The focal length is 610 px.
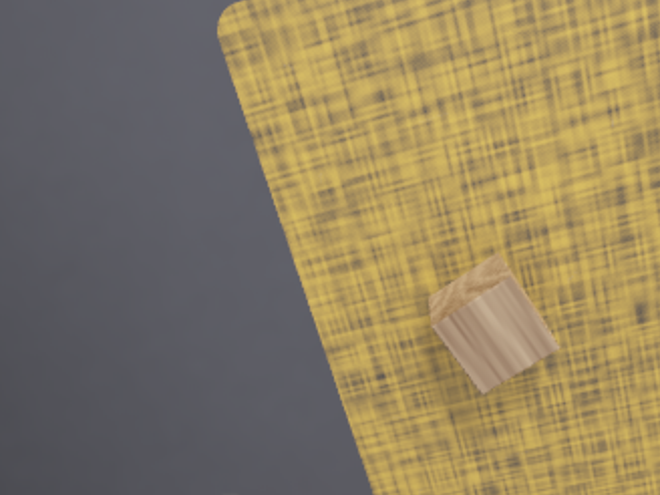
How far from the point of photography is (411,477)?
0.901 ft

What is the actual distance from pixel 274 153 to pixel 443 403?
0.424 ft

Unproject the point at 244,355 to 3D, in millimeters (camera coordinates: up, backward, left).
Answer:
(-48, -269, 37)

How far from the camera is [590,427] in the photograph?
0.257 metres

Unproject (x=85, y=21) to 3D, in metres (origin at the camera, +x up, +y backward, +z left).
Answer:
(0.083, -0.243, 0.090)

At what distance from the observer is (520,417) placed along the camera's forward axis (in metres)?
0.260

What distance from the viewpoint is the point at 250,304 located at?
0.263 metres

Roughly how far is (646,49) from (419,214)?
10.2cm

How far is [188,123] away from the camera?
0.247 metres

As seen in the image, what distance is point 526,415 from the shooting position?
0.852 ft

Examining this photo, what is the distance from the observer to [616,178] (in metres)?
0.230

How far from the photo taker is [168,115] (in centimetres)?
24.7

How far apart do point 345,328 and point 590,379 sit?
0.110 m
